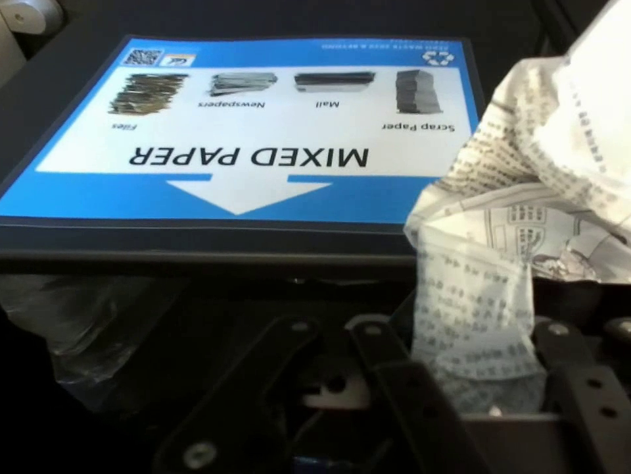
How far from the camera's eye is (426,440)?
0.258 feet

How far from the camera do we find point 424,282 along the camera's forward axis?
0.426ft

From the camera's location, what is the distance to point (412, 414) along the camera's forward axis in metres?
0.087

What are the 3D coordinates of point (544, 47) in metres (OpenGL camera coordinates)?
(0.178, 0.148, -0.363)

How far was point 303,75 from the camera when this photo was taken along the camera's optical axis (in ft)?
1.201

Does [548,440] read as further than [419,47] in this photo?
No

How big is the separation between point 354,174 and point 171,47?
230 mm

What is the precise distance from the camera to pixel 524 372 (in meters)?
0.100

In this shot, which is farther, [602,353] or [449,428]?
[602,353]

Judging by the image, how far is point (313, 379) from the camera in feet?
0.344

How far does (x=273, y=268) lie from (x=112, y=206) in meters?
0.102

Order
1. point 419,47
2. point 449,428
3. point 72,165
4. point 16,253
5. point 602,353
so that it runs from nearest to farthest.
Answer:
point 449,428 < point 602,353 < point 16,253 < point 72,165 < point 419,47

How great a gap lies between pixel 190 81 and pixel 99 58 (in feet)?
0.304

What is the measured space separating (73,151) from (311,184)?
0.514 ft

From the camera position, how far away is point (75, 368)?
0.394m

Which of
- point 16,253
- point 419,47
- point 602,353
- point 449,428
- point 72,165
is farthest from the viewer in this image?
point 419,47

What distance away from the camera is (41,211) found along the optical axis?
0.918ft

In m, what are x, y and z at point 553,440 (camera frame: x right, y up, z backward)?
(0.043, -0.037, -0.084)

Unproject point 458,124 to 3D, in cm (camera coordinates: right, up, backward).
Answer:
(9.3, 7.3, -30.6)

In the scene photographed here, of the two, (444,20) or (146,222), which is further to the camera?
(444,20)

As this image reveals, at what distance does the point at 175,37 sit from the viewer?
0.428 meters

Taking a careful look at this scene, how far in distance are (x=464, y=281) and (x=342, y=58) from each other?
11.68 inches

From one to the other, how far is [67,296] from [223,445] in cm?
30.3
